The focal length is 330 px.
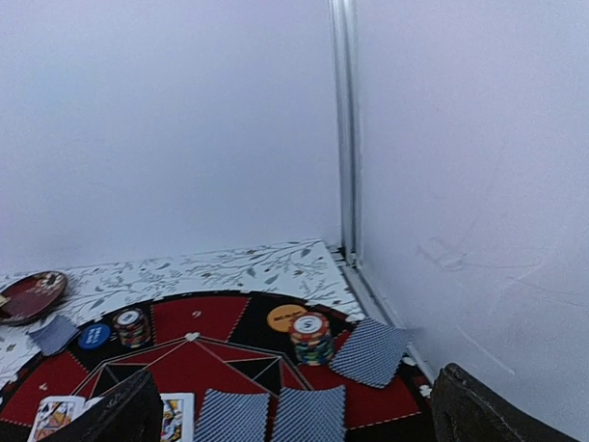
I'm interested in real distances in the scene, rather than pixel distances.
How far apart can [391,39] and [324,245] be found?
34.6cm

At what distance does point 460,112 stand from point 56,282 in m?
0.625

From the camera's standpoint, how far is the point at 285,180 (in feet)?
1.772

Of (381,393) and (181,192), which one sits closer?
(381,393)

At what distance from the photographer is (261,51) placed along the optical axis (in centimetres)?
45.8

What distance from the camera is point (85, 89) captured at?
0.428m

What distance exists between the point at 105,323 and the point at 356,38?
1.785 feet

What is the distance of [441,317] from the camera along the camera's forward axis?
31.6 cm

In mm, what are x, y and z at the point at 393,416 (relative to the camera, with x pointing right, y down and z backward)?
(86, 168, -240)

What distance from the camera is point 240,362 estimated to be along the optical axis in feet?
1.044

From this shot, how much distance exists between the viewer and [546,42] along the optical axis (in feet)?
0.452

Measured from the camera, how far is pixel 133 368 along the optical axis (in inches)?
12.06

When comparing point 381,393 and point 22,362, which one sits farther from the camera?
point 22,362

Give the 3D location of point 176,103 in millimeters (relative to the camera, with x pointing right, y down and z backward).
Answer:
(-182, -182, -466)

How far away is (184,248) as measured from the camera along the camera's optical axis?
55.4cm

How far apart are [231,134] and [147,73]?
6.70 inches

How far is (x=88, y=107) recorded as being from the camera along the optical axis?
440 mm

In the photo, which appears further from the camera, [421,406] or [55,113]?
[55,113]

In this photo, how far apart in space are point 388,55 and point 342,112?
0.494ft

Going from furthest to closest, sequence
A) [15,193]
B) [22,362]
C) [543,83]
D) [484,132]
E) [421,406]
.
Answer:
[15,193] → [22,362] → [421,406] → [484,132] → [543,83]

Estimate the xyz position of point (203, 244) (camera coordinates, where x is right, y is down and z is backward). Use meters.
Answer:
(-0.158, 0.041, -0.558)

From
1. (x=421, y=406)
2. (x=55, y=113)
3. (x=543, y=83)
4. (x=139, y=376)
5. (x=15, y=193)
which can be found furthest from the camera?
(x=15, y=193)

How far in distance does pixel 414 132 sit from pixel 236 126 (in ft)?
0.918
